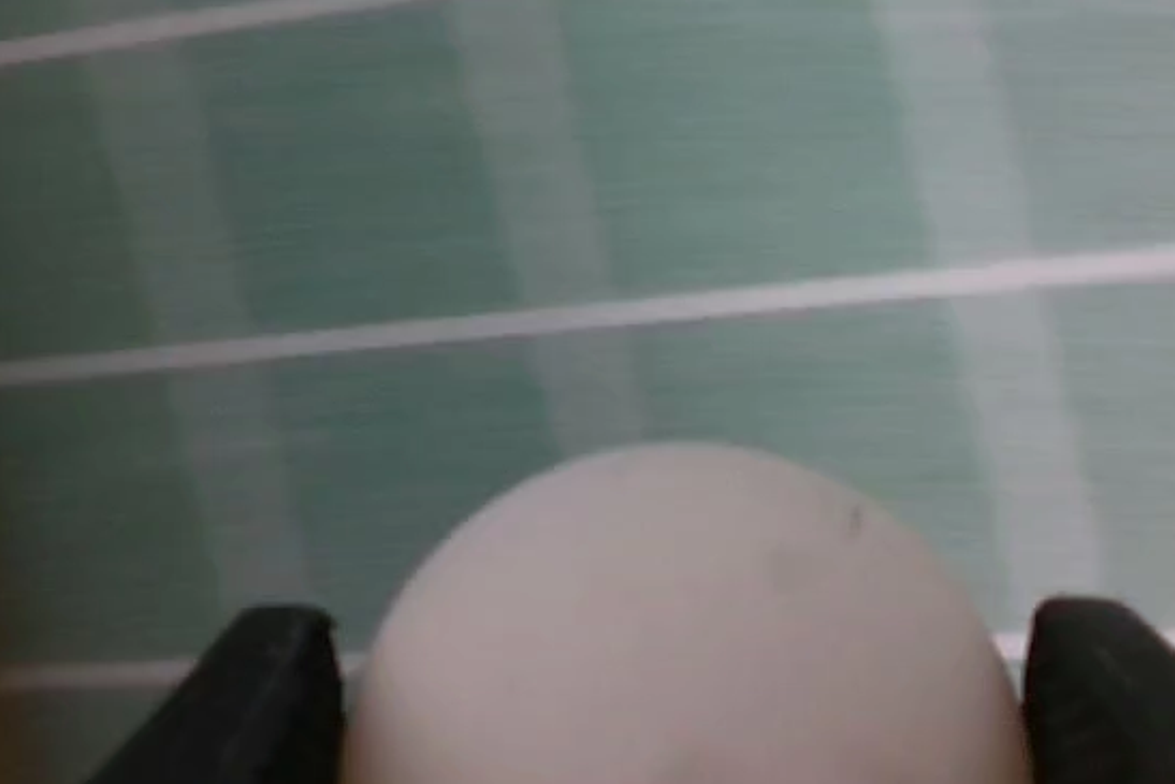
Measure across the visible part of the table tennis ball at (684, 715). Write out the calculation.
Physical span ≈ 3.5 cm
Edge pixels: (351, 715), (1017, 715)
Span in pixels = 1017 - 351 = 666 px
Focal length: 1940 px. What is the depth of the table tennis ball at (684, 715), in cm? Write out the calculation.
Depth = focal length * physical span / span in pixels = 1940 * 3.5 / 666 = 10.2 cm
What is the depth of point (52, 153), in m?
0.240
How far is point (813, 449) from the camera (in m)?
0.214
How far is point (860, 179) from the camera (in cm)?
20.8
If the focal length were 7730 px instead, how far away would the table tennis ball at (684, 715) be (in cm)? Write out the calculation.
Depth = focal length * physical span / span in pixels = 7730 * 3.5 / 666 = 40.6 cm
